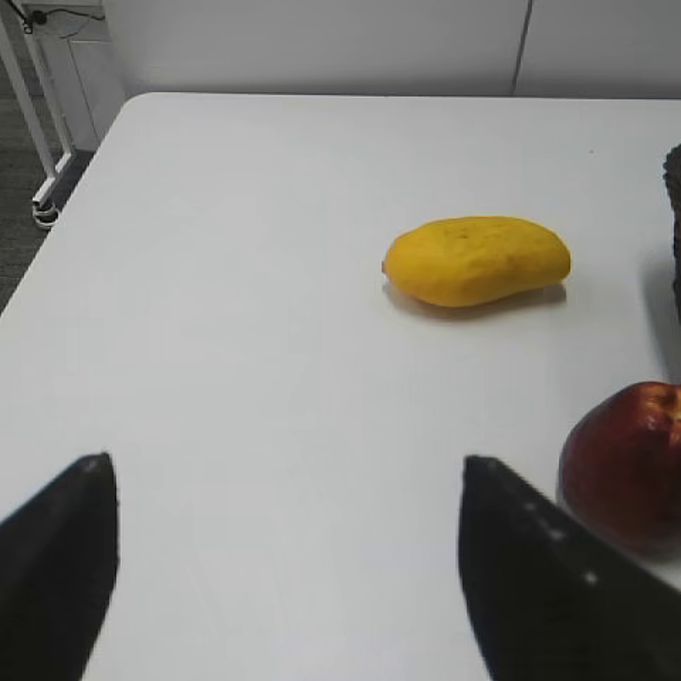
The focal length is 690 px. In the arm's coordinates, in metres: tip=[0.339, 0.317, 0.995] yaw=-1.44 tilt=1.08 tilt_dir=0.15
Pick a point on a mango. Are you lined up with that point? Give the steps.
Mango: pixel (478, 261)
Where the gripper would land if it went straight down: below the picture
Error right in the picture ~ 0.120 m
Error up in the picture ~ 0.267 m
Picture right, in the arm's axes = (cos(yaw), sin(yaw)) = (cos(-1.44), sin(-1.44)) = (0.130, -0.991)
Picture up, in the arm's axes = (-sin(yaw), cos(yaw)) = (0.991, 0.130)
Move = error right * picture right + error up * picture up = 0.120 * (0.130, -0.991) + 0.267 * (0.991, 0.130) = (0.280, -0.084) m
New position = tip + move = (0.339, 0.317) + (0.280, -0.084) = (0.619, 0.233) m
Length of the move = sqrt(0.280**2 + (-0.084)**2) = 0.292 m
Lined up (within 0.02 m)? 0.292 >= 0.02, so no
